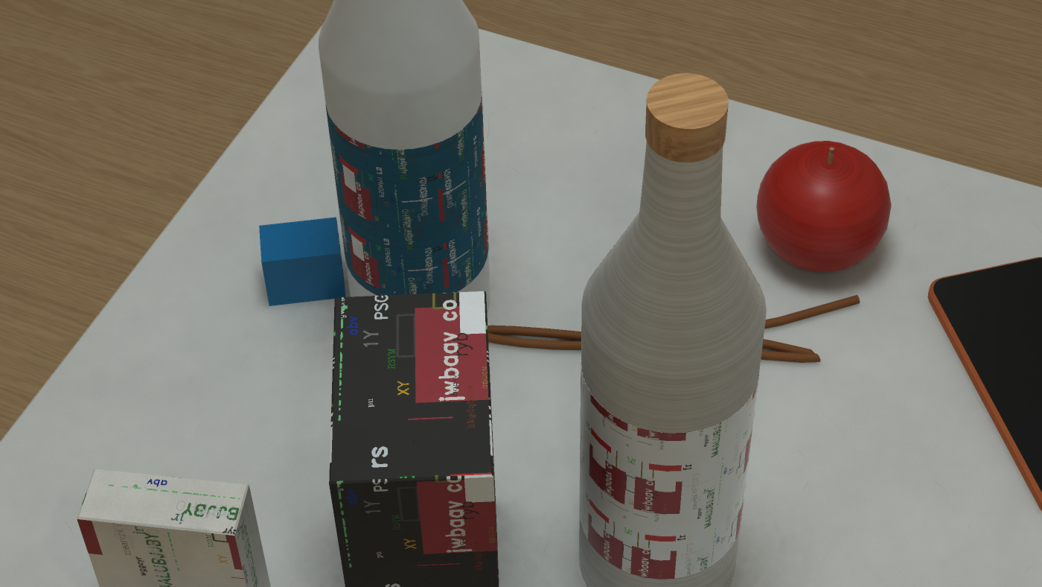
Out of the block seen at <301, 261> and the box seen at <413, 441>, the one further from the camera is the block.
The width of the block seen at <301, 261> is 4.2 centimeters.
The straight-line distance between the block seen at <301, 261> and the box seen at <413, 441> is 25.9 centimeters.
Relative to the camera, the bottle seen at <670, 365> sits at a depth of 75.6 centimeters.
